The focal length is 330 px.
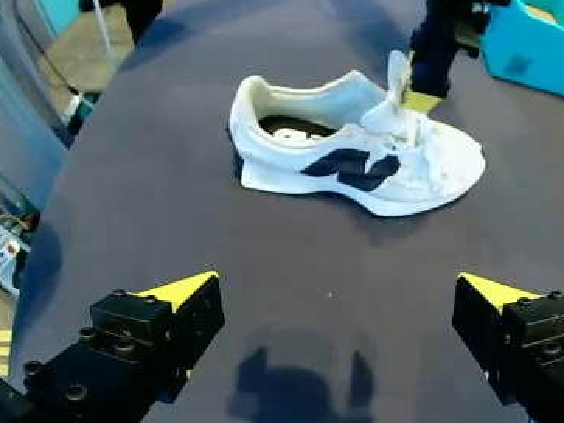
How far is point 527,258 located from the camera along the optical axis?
0.32m

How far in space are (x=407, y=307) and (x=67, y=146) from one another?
84.9cm

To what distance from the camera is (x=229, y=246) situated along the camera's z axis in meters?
0.35

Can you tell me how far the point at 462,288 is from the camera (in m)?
0.11

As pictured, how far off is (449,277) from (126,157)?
1.399 ft

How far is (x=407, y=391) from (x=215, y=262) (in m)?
0.24

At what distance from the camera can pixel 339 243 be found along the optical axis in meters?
0.35

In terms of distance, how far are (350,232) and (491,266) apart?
0.569ft

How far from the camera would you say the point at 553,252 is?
12.38 inches

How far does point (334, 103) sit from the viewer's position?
325mm

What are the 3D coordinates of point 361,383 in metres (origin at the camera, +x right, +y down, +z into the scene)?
(0.070, 0.174, 0.288)

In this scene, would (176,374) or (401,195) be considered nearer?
(176,374)

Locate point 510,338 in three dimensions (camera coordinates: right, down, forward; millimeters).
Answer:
(56, 36, 66)

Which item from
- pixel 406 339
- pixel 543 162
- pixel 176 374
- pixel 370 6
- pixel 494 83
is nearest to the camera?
pixel 176 374

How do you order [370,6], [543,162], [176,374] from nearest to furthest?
[176,374]
[543,162]
[370,6]

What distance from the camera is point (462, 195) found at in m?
0.36

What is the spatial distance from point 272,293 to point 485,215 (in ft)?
0.88

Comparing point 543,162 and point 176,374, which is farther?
point 543,162

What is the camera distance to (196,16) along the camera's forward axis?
0.53 m

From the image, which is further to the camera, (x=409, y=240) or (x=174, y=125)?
(x=174, y=125)

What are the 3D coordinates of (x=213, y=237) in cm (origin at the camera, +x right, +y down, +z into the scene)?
(-7.6, 2.9, 35.8)

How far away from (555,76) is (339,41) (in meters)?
0.40

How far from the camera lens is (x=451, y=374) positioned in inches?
11.00
